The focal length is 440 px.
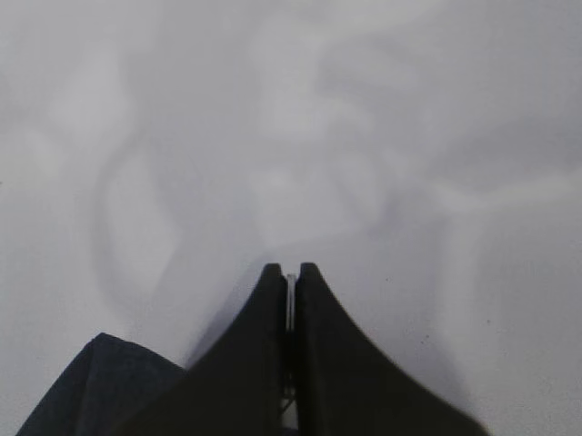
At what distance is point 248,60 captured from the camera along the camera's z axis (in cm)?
24.4

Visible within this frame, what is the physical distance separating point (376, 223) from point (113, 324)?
0.523 ft

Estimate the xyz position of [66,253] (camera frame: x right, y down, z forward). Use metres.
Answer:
(-0.139, 0.032, 0.277)

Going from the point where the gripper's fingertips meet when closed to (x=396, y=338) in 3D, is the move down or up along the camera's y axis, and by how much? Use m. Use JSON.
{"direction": "down", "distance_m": 0.032}

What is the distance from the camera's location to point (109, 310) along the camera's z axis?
255mm

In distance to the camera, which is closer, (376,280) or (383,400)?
(383,400)

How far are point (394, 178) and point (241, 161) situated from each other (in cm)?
8.1

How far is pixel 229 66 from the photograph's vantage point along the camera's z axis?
24.9 cm

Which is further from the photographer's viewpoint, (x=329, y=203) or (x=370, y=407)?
(x=329, y=203)

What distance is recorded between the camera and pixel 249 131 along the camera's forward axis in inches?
9.30

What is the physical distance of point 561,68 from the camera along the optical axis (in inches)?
7.11

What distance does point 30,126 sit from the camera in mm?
311

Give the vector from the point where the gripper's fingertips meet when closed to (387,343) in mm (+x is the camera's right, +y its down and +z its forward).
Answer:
(42, 35, 69)

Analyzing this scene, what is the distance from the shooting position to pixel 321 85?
0.732 feet

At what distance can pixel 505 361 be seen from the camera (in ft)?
0.56

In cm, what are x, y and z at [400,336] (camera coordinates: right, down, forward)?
(4.5, 5.7, 18.9)

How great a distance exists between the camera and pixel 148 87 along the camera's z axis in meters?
0.27

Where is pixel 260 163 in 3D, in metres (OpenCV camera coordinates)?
(-0.017, -0.020, 0.230)

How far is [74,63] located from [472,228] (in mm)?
272

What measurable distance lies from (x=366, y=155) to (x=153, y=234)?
0.13 metres

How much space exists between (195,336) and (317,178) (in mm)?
102

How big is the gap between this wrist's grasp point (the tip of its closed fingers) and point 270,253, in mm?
99

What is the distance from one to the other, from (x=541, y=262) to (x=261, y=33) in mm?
176

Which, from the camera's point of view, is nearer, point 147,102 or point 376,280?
point 376,280

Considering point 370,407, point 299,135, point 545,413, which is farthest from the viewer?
point 299,135

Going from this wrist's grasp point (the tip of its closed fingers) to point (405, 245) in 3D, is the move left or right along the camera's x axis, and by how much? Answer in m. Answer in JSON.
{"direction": "right", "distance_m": 0.050}

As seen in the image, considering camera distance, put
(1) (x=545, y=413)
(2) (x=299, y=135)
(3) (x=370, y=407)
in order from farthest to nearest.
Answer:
(2) (x=299, y=135), (1) (x=545, y=413), (3) (x=370, y=407)
